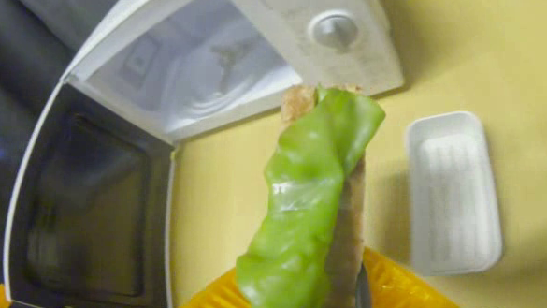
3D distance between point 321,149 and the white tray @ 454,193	21 cm
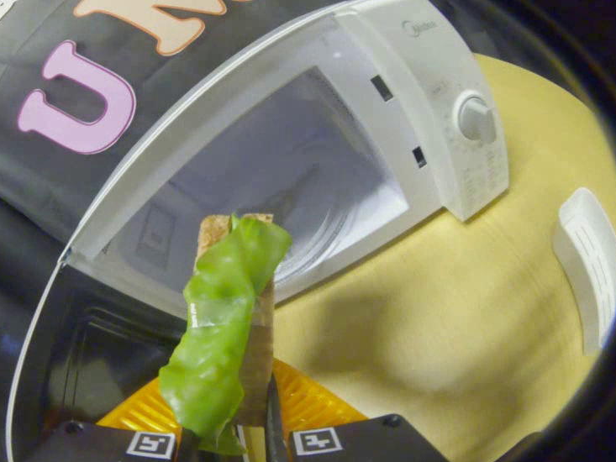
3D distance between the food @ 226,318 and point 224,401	4 cm
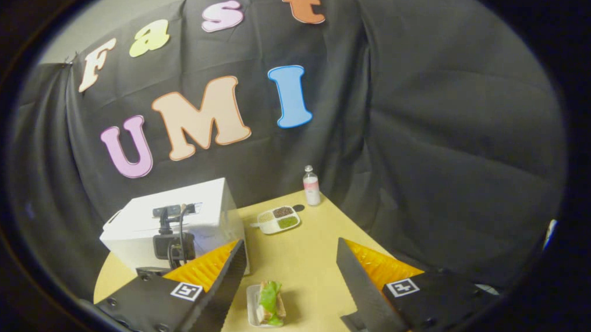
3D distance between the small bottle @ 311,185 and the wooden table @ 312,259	34 cm
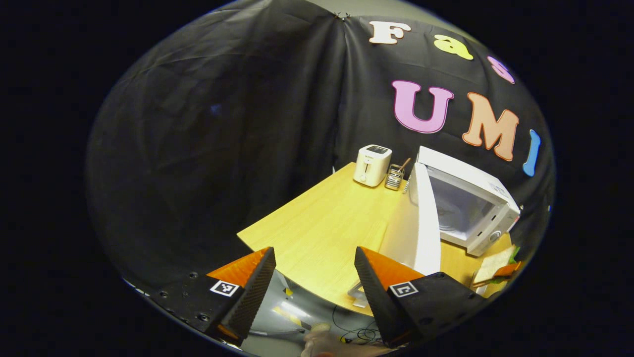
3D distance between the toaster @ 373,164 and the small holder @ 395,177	15 cm
